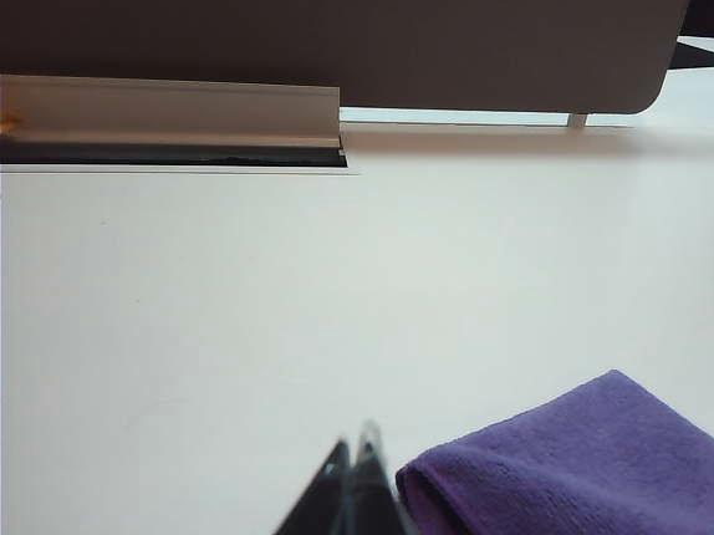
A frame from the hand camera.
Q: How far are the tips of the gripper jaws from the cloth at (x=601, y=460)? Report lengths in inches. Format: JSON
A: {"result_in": 7.9}
